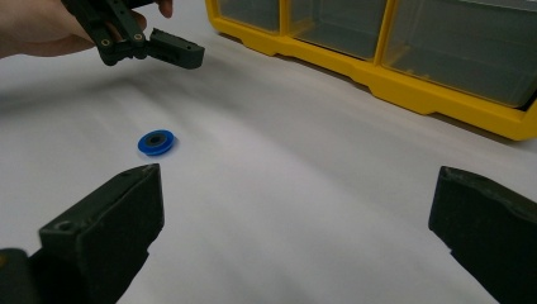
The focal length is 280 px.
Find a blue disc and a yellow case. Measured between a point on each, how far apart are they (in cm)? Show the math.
Blue disc: at (155, 142), depth ≈ 22.9 cm
Yellow case: at (417, 94), depth ≈ 23.7 cm
Difference across the image ≈ 22.8 cm
Depth difference = 23.7 - 22.9 = 0.8 cm
Distance = sqrt(difference across the image^2 + depth difference^2) = sqrt(22.8^2 + 0.8^2) = 22.8 cm
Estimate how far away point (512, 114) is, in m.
0.201
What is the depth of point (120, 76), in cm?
32.5
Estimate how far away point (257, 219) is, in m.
0.177
